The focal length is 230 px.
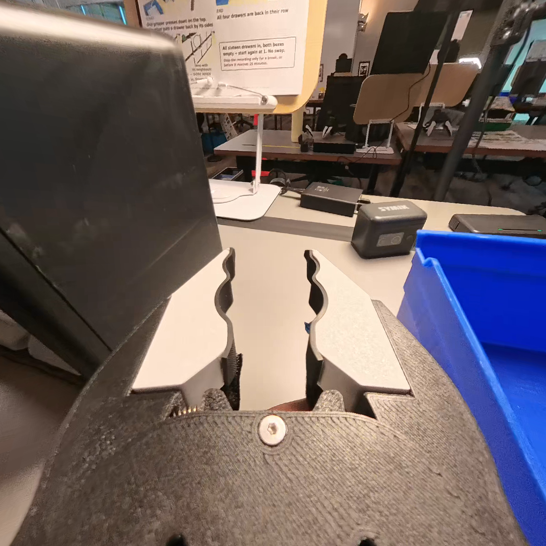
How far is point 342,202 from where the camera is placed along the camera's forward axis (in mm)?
396

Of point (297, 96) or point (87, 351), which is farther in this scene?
point (297, 96)

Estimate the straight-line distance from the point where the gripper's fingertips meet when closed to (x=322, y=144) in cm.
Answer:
153.4

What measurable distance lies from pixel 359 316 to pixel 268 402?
129 mm

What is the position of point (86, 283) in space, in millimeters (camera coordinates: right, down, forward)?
(-97, 5, 119)

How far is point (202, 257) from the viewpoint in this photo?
0.733 ft

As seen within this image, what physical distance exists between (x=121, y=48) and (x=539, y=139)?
2068mm

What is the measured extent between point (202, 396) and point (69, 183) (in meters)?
0.111

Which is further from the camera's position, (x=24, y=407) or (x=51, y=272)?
(x=24, y=407)

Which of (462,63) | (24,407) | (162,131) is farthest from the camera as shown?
(462,63)

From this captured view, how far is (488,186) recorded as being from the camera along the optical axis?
2717mm

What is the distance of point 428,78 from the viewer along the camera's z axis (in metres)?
1.273

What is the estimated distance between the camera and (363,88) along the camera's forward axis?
1.248m

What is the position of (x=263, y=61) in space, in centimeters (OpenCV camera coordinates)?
(-1.4, -32.7, 35.5)

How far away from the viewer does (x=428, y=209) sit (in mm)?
421

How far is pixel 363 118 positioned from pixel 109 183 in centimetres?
164.9

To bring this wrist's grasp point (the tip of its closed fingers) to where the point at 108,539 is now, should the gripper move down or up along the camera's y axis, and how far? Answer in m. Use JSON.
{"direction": "down", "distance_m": 0.058}

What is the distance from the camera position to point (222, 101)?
38.4 centimetres

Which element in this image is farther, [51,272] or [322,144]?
[322,144]

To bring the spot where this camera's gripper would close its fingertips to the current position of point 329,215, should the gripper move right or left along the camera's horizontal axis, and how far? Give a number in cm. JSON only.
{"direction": "right", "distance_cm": 10.2}

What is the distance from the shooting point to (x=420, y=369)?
2.70 inches

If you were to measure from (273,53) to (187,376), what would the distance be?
45.8 cm

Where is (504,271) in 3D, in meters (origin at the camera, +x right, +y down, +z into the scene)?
(0.174, -0.001, 0.172)

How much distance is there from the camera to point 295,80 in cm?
35.2

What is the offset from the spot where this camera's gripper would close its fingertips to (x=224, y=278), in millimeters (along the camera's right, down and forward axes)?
(-21, 17, -48)

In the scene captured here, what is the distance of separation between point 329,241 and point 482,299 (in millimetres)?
192

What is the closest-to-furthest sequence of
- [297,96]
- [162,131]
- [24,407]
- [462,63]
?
[162,131] → [24,407] → [297,96] → [462,63]
